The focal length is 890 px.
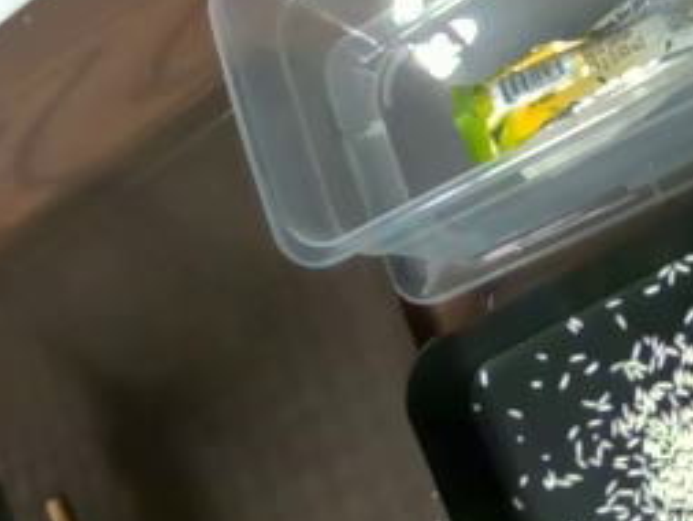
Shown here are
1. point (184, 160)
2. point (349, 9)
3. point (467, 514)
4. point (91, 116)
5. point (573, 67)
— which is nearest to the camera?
point (573, 67)

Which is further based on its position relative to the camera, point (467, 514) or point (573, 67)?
point (467, 514)

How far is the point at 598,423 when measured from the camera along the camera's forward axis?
1.124ft

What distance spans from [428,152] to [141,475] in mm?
220

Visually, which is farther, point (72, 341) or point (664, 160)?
point (72, 341)

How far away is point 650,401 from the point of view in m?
0.333

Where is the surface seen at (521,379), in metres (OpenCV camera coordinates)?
(0.073, 0.049, 0.362)

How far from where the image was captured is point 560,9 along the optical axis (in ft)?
1.225

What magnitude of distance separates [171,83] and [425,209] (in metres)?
0.252

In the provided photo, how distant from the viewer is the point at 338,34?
15.13 inches

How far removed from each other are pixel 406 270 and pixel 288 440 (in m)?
0.098

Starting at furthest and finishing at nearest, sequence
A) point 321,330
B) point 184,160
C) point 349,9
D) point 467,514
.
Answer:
point 184,160
point 321,330
point 349,9
point 467,514

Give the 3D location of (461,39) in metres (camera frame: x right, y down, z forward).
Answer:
(0.052, -0.100, 0.395)

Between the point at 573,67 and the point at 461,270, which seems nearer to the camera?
the point at 573,67

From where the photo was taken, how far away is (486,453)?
0.365 meters

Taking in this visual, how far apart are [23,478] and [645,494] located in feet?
1.114

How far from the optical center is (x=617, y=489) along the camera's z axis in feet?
1.100

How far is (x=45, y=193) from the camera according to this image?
531 mm

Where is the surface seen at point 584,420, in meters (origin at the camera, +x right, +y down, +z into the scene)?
(0.095, 0.063, 0.345)

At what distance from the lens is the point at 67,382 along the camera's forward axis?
500 mm

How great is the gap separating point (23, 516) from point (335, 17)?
0.321 m

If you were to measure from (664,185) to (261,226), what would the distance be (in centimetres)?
19.7

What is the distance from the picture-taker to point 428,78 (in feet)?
1.320
